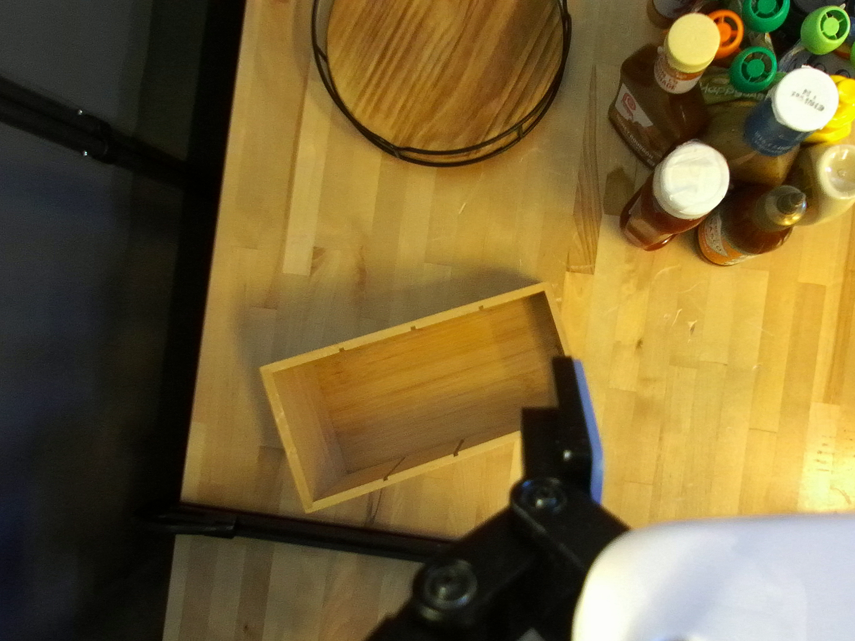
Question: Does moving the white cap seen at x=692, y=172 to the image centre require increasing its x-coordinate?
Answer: no

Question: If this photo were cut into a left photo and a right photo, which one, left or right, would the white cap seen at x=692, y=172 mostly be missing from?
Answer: left

